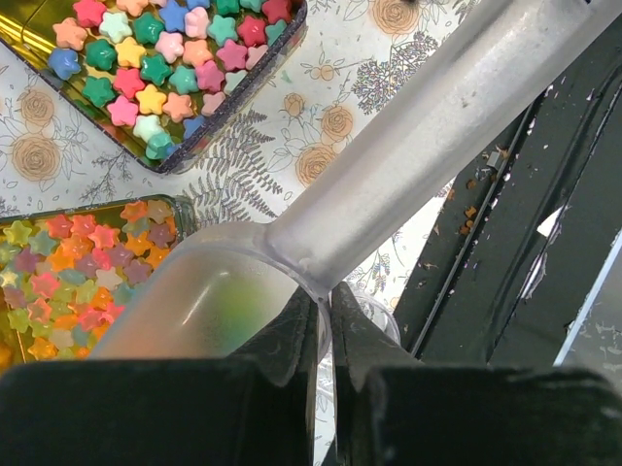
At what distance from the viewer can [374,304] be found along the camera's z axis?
14.48 inches

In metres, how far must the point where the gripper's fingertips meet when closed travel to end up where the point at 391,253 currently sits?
0.230

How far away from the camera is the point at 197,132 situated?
1.007 feet

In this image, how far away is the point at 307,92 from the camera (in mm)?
355

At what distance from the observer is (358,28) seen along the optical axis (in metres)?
0.350

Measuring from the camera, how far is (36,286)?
1.175ft

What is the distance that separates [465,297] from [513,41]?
31.5 centimetres

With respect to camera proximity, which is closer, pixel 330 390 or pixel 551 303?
pixel 330 390

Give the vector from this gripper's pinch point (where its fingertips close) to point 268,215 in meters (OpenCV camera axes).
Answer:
(-0.042, -0.036, 0.217)

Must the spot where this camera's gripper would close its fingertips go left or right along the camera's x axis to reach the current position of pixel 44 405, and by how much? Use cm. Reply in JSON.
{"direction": "left", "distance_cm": 2.6}

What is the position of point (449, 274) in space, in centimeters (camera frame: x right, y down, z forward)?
(12.9, 3.8, 38.2)

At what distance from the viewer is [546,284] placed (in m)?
0.369

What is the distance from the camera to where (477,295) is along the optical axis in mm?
373

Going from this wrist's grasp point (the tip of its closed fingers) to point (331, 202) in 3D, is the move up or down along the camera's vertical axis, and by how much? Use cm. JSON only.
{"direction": "up", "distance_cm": 2.8}

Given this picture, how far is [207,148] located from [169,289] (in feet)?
0.827

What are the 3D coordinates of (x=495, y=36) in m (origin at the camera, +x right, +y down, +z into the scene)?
(0.041, -0.044, 0.091)

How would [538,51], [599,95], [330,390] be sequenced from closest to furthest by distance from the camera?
[538,51], [330,390], [599,95]

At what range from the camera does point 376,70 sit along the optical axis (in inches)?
13.92

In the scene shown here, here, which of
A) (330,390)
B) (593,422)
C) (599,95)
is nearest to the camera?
(593,422)

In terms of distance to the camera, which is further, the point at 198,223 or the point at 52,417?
the point at 198,223

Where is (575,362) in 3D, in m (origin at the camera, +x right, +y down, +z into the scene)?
(0.250, 0.122, 0.377)

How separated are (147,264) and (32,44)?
190 millimetres

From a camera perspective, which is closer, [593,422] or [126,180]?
[593,422]

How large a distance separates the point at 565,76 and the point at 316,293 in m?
0.357

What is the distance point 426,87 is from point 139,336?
0.107 m

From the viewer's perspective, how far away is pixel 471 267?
1.216ft

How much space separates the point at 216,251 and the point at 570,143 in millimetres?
362
